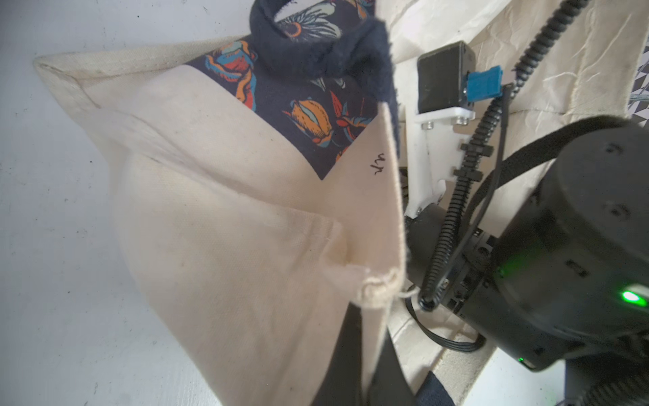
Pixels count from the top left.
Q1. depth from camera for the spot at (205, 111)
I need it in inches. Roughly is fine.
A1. Approximately 7 inches

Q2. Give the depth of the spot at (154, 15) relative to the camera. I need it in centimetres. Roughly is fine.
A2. Approximately 25 centimetres

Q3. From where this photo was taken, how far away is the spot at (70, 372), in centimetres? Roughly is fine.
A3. Approximately 16 centimetres

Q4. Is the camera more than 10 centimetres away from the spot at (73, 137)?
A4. Yes

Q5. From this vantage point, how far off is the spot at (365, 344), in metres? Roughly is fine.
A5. Approximately 0.07 metres

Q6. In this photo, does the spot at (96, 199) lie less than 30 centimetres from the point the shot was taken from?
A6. Yes

